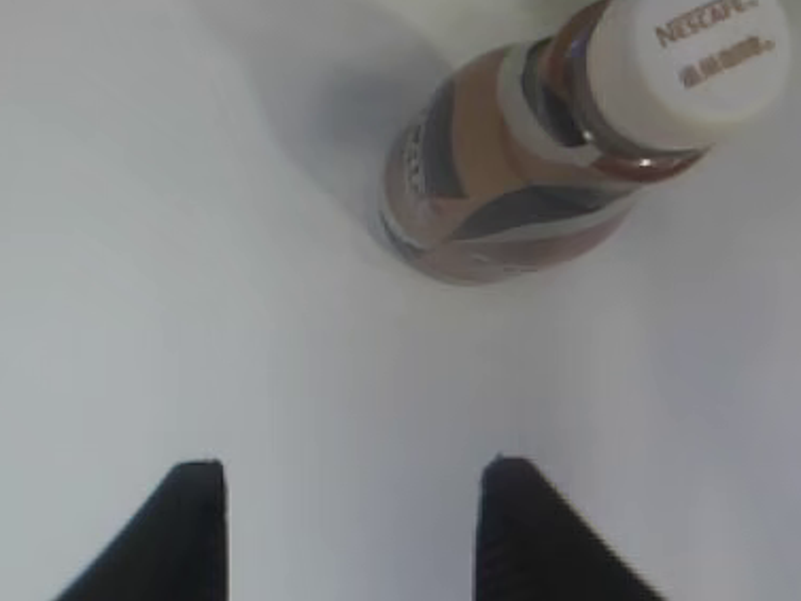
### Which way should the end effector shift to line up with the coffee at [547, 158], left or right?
Right, judging by the image.

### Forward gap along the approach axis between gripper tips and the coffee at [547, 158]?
Close to 11 cm.

